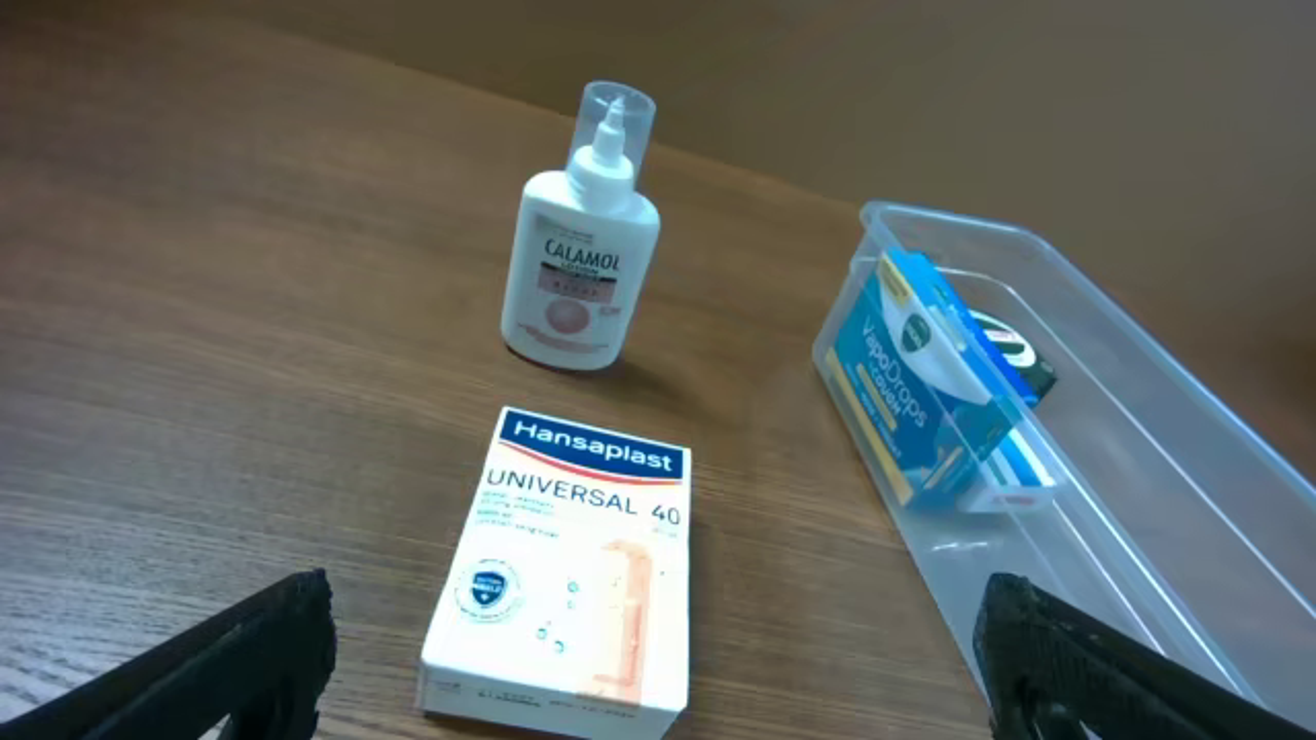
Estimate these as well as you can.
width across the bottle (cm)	6
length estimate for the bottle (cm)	14
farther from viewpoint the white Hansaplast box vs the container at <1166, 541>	container
